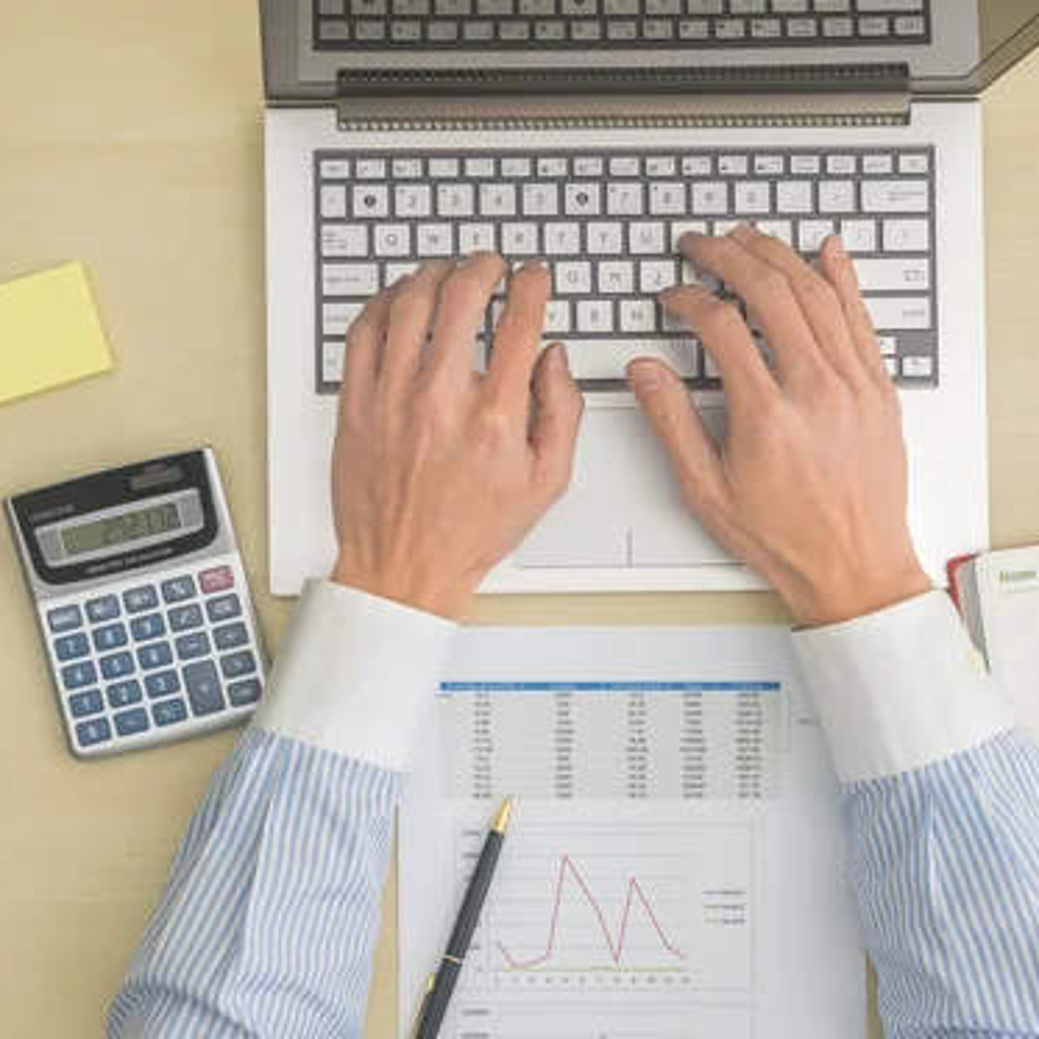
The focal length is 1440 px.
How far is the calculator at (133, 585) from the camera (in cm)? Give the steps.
Opposite edges: (106, 469), (179, 740)
Physical span ~ 15.7 cm
Span in the image = sqrt((179 - 106)**2 + (740 - 469)**2) = 281 px
Distance = focal length * physical span / span in the image = 1440 * 15.7 / 281 = 80.5 cm
